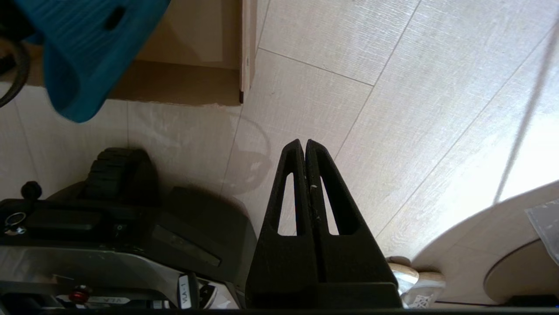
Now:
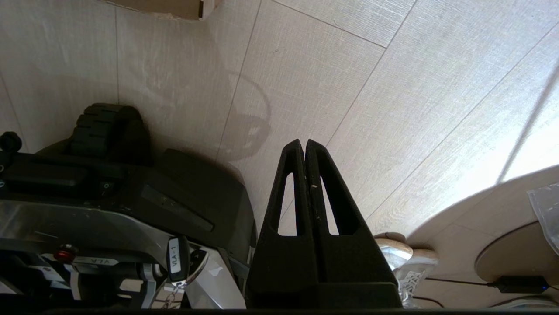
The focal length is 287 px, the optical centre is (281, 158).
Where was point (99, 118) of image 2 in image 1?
[111, 163]
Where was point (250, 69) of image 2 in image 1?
[249, 110]
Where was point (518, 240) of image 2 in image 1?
[524, 259]
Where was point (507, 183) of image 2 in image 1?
[504, 203]
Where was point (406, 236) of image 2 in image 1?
[411, 259]
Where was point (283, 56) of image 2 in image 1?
[279, 97]
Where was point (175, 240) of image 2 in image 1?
[185, 277]
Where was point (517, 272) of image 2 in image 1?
[528, 292]
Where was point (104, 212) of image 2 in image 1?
[118, 253]
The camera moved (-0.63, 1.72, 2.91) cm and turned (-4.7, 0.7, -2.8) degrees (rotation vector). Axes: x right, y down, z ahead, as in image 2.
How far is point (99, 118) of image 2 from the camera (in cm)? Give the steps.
Same point in image 1: (111, 163)
Lens distortion: small
Without the rotation = (111, 163) rotated by (4.7, -0.7, 2.8) degrees = (106, 131)
Parallax in y = 131 - 118 = 13 px
Pixels from centre = 131 - 158 = -27 px
Depth = (focal length · move down - pixels from centre · move ahead) / parallax = (287 · 1.72 - (-27) · 2.91) / 13 = (493.64 - (-78.57)) / 13 = 572.21 / 13 = 44.0 cm
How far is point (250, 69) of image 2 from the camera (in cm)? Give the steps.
Same point in image 1: (249, 110)
Lens distortion: small
Without the rotation = (249, 110) rotated by (4.7, -0.7, 2.8) degrees = (248, 84)
Parallax in y = 84 - 69 = 15 px
Pixels from centre = 84 - 158 = -74 px
Depth = (focal length · move down - pixels from centre · move ahead) / parallax = (287 · 1.72 - (-74) · 2.91) / 15 = (493.64 - (-215.34)) / 15 = 708.98 / 15 = 47.3 cm
